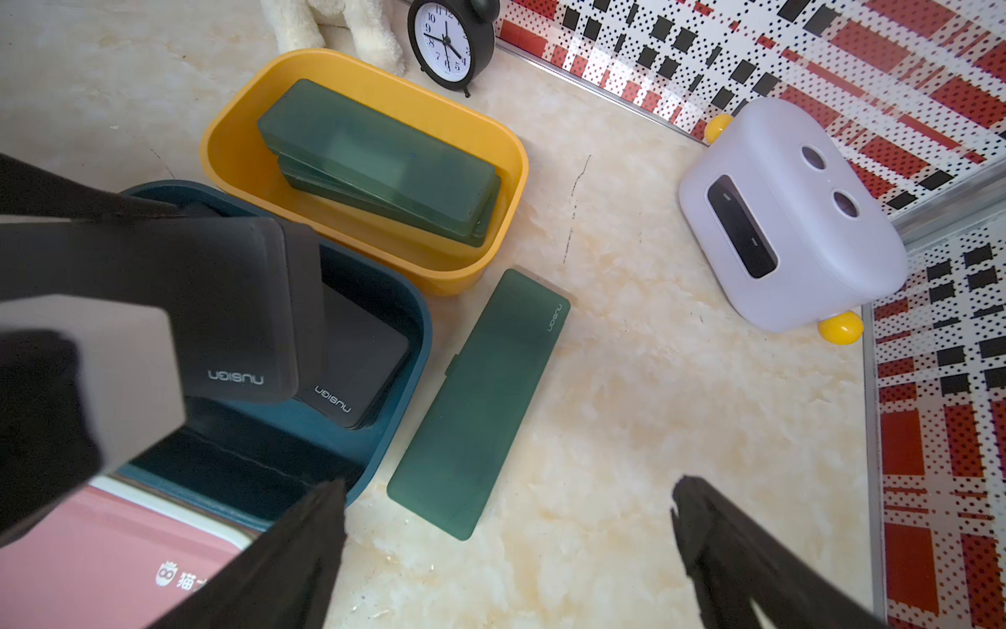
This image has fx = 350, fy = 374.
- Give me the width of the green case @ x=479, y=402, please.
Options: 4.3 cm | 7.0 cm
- 7.0 cm
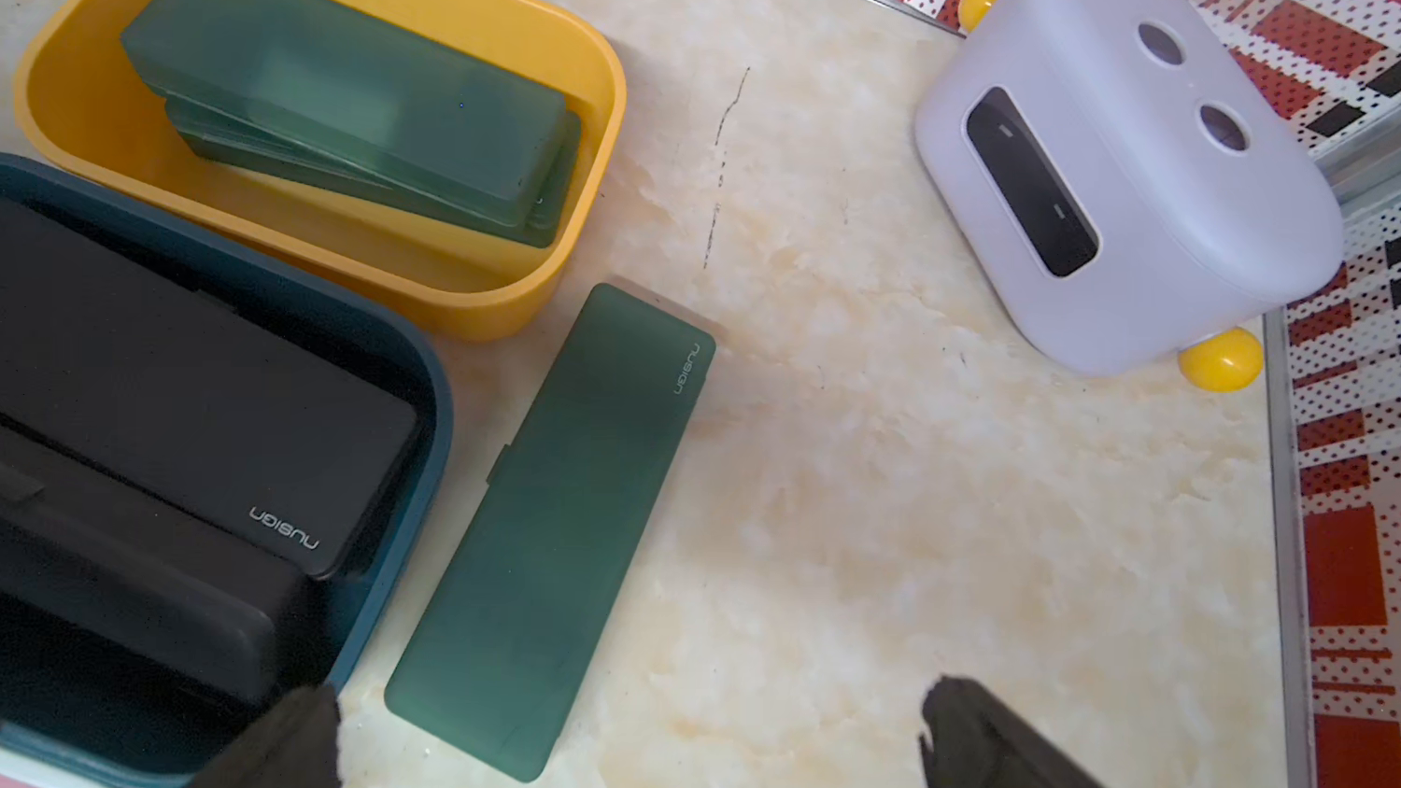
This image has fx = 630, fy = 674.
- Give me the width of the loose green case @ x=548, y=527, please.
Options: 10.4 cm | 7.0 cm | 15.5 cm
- 7.0 cm
